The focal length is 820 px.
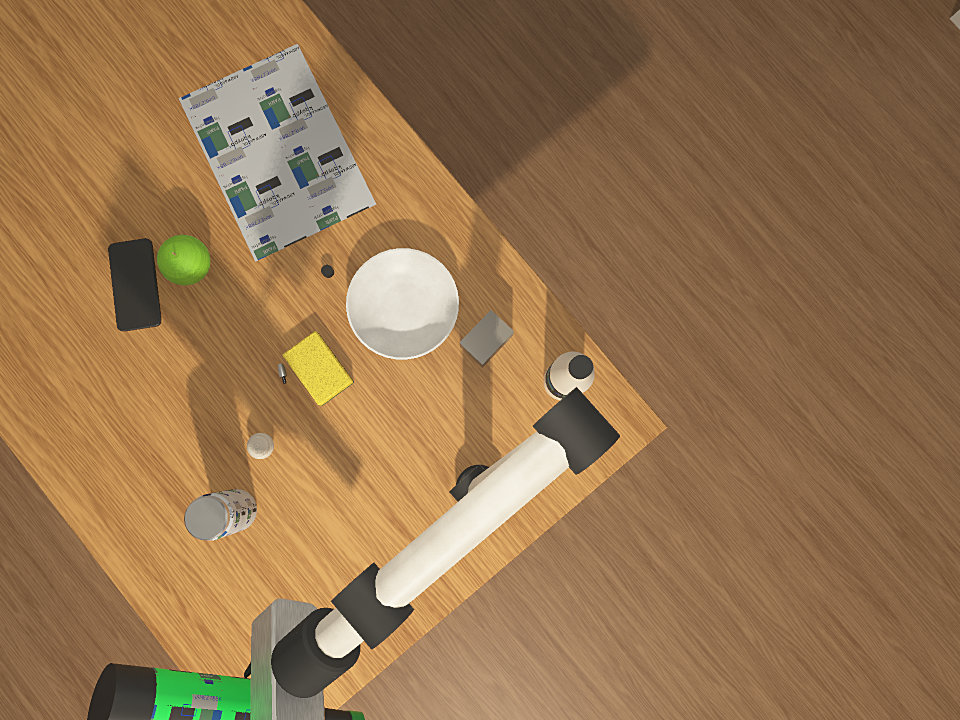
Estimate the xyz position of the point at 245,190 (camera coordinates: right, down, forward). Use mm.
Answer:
(-372, -269, 1294)

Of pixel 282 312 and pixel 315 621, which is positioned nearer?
pixel 315 621

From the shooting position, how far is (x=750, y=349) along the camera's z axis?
82.74 inches

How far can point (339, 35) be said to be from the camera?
86.15 inches

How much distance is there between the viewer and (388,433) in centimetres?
125.4

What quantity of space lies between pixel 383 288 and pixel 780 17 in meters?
1.559

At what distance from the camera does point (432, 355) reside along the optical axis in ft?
4.157

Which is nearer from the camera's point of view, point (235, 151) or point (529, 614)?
point (235, 151)

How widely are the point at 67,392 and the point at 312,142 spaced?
0.544m

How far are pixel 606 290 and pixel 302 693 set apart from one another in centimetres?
149.4

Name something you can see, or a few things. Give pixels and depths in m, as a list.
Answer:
- block (486, 338): 1.217 m

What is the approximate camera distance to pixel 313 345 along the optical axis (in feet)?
4.077

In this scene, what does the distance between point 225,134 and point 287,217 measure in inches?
6.69

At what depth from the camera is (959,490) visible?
2065 millimetres

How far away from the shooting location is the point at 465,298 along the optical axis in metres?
1.277

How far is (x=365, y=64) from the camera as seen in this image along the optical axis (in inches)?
85.82

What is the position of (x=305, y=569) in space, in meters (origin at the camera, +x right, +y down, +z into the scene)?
(-0.263, 0.316, 1.232)
